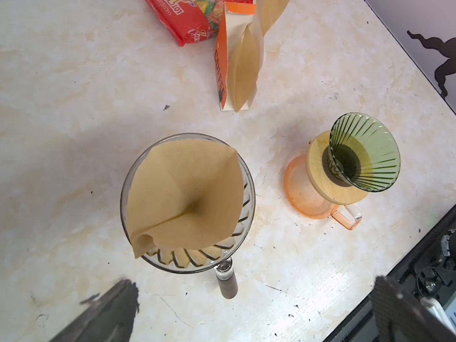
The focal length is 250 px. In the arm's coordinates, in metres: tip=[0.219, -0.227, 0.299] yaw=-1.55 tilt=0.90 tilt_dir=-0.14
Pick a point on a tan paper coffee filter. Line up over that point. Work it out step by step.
Tan paper coffee filter: pixel (185, 199)
Spot straight below the gripper: (208, 279)
Error right in the image ≈ -0.035 m
Error up in the image ≈ 0.074 m
Image right, in the arm's axes = (cos(yaw), sin(yaw)) = (cos(-1.55), sin(-1.55)) = (0.021, -1.000)
Image up, in the arm's axes = (-sin(yaw), cos(yaw)) = (1.000, 0.021)
Move = error right × image right + error up × image up = -0.035 × (0.021, -1.000) + 0.074 × (1.000, 0.021) = (0.073, 0.037) m
New position = tip + move = (0.219, -0.227) + (0.073, 0.037) = (0.292, -0.190) m
Distance to move = √(0.073² + 0.037²) = 0.082 m
Lined up before moving (within 0.02 m)? 0.082 ≥ 0.02, so no
